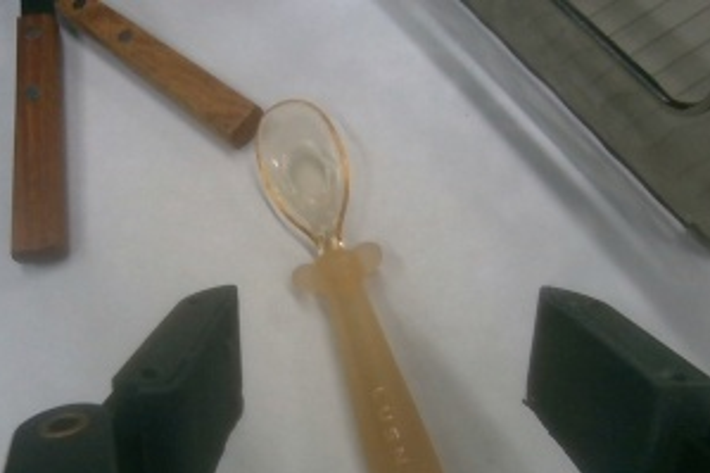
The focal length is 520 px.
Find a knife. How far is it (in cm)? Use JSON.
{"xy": [36, 193], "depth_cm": 16.8}
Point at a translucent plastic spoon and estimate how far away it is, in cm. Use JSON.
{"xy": [300, 146], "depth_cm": 17.5}
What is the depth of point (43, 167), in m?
0.172
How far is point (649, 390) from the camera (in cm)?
6.7
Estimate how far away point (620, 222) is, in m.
0.156
